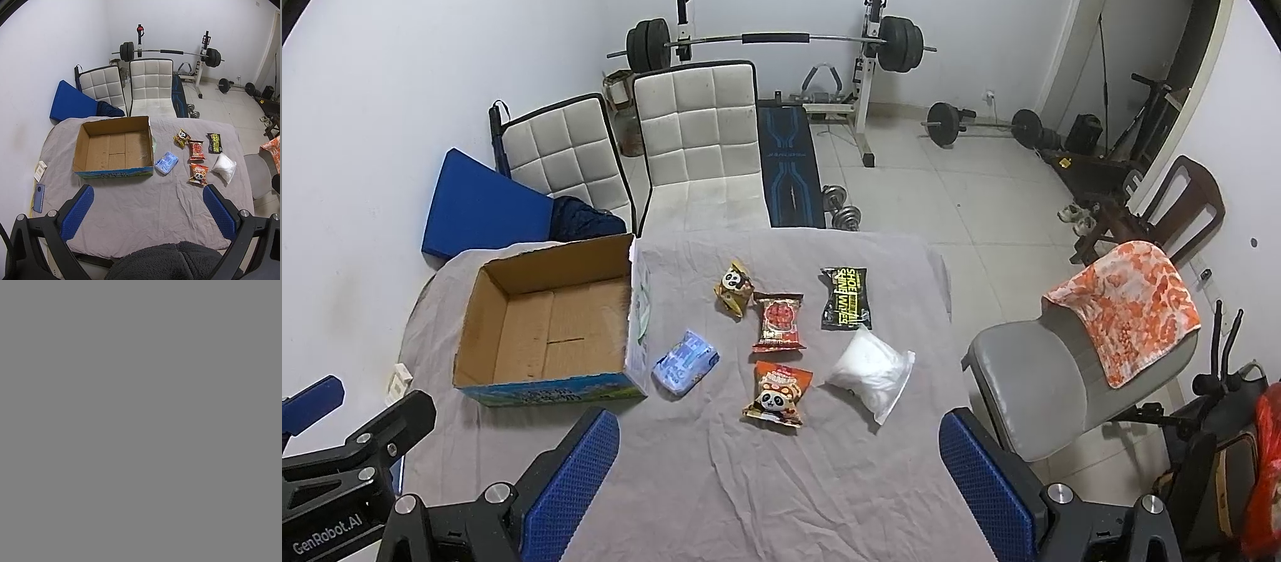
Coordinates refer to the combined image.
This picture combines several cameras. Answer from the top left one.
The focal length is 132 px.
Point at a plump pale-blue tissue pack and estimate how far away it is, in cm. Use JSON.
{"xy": [166, 163], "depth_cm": 56.5}
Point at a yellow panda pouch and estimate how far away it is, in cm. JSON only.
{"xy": [182, 138], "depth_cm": 62.0}
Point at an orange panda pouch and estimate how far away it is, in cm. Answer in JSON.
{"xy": [198, 174], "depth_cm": 52.7}
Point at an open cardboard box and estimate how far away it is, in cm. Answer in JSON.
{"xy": [115, 148], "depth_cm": 63.5}
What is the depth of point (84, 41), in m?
0.870
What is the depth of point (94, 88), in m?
1.039
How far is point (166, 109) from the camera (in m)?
1.215
